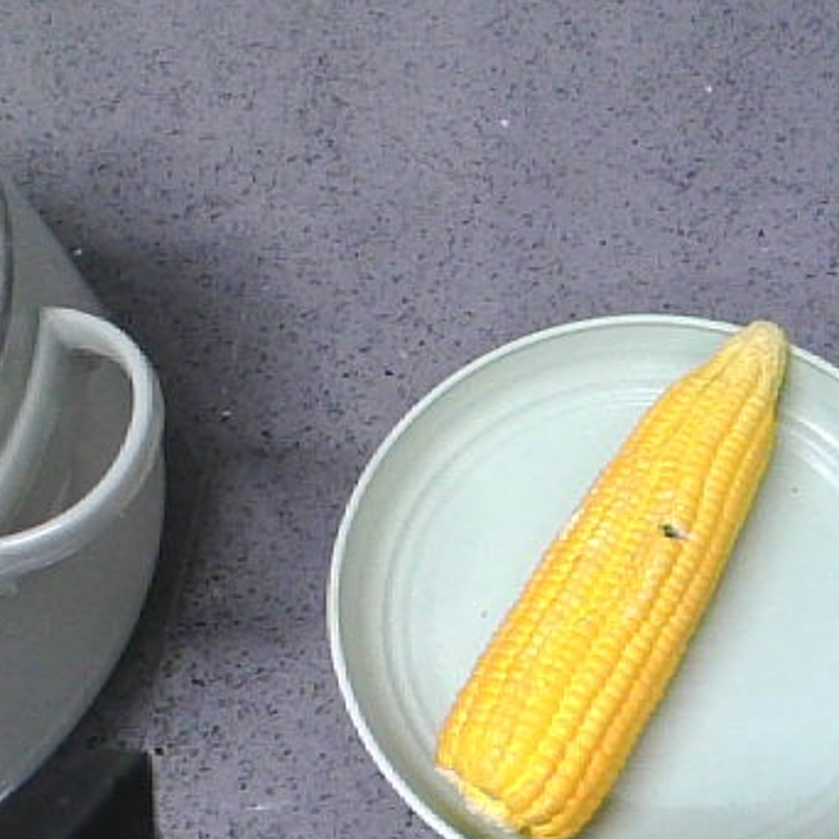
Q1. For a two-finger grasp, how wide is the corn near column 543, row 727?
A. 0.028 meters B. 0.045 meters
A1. B

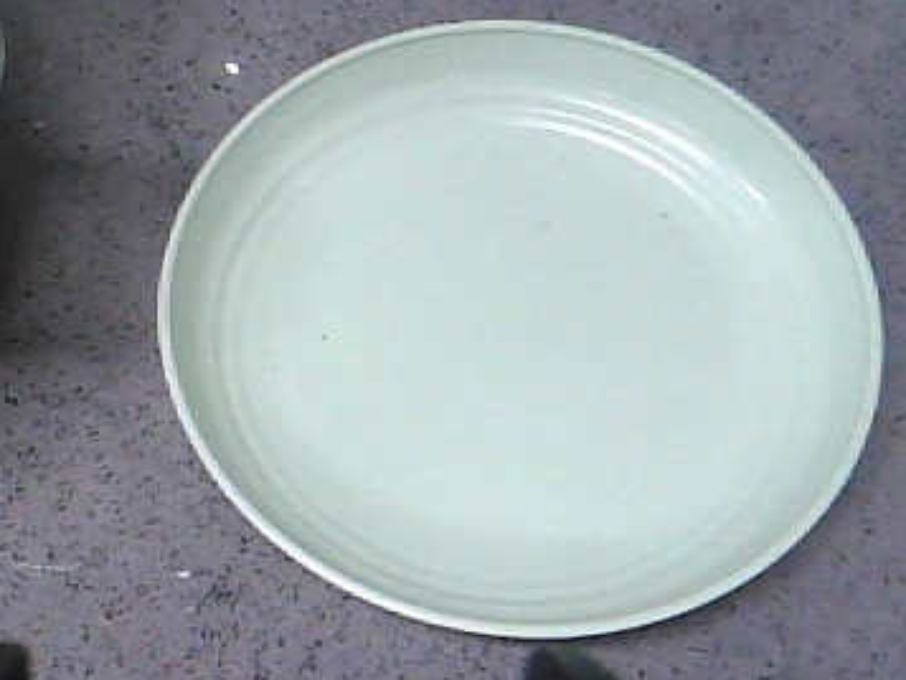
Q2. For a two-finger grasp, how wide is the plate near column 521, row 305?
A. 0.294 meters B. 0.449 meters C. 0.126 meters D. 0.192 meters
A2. D

